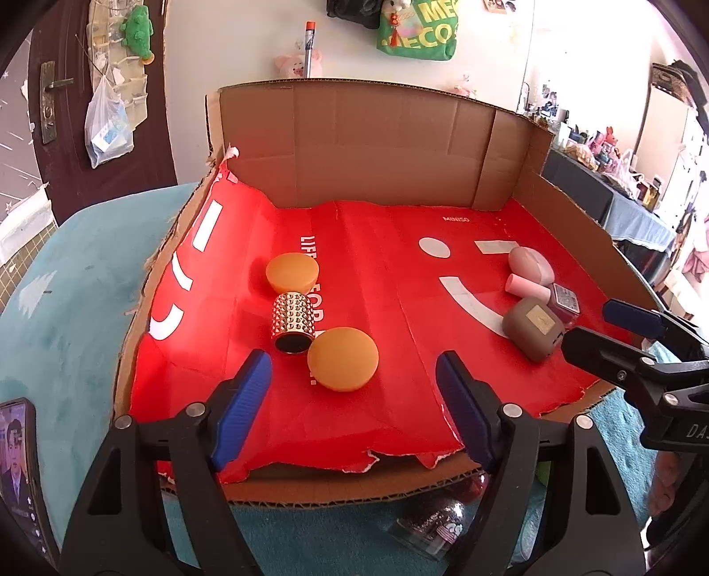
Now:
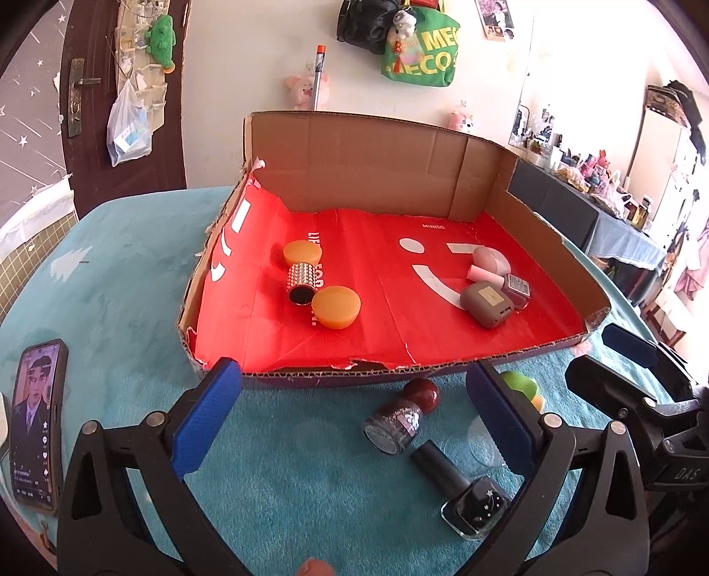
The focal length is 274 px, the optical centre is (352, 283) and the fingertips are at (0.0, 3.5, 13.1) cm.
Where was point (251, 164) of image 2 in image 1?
[222, 153]
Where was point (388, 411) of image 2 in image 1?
[423, 517]
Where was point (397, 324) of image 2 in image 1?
[428, 372]
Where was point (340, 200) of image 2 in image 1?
[340, 190]
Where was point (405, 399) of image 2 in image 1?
[443, 496]
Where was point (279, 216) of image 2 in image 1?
[263, 216]
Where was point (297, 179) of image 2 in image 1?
[283, 166]
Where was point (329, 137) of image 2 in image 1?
[322, 110]
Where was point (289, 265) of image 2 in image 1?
[275, 293]
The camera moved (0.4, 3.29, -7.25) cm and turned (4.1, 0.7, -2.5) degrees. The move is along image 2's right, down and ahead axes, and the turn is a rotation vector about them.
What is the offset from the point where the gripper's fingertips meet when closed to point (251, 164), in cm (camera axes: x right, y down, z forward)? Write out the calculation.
In image 1: (222, 153)
Lens distortion: too large to triangulate
Depth by eye ≈ 29.3 cm
Right of the camera ≈ -12.1 cm
Down from the camera ≈ -14.3 cm
Offset = (right, down, depth) - fingertips = (-12.1, -14.3, 29.3) - (0.0, 3.5, 13.1) = (-12.1, -17.8, 16.2) cm
Between the fingers? no
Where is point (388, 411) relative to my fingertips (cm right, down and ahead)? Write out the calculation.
In image 1: (423, 517)
Lens distortion: too large to triangulate
Depth by eye ≈ 14.5 cm
Right of the camera ≈ 2.1 cm
Down from the camera ≈ 7.4 cm
Offset = (right, down, depth) - fingertips = (2.1, 7.4, 14.5) - (0.0, 3.5, 13.1) = (2.1, 3.9, 1.4) cm
Between the fingers? no
